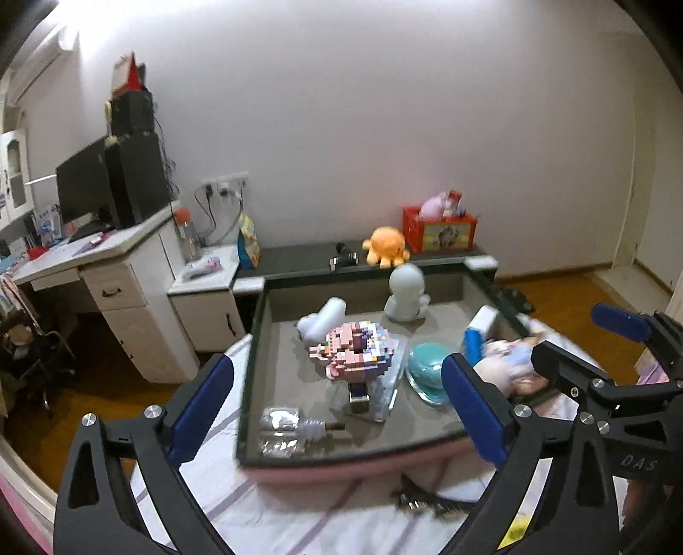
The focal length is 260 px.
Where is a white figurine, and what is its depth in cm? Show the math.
Position in the image: (406, 305)
Opposite edges: (404, 321), (413, 264)
Size in pixels = sqrt((413 - 404)^2 + (321 - 264)^2) = 58 px
Actual size ≈ 7.1 cm
Distance from the camera = focal length * actual size / size in pixels = 260 * 7.1 / 58 = 31.8 cm
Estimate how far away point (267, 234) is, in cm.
126.9
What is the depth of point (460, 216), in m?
1.164
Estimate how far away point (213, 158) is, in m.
1.037
